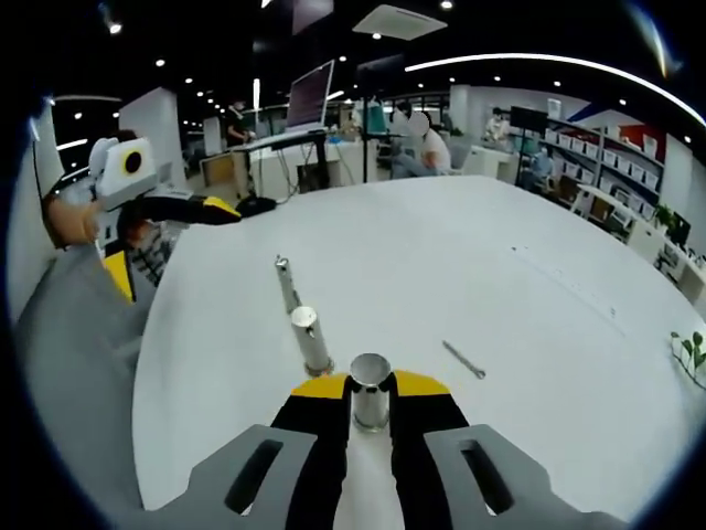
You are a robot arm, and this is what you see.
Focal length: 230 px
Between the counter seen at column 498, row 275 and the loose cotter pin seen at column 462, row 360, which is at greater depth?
the counter

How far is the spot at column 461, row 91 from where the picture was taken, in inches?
167.3 inches

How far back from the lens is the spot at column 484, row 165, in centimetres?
278.5 centimetres

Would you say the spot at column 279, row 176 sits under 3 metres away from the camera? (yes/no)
yes

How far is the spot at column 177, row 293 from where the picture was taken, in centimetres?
26.3 centimetres

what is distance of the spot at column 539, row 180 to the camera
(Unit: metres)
2.903 metres

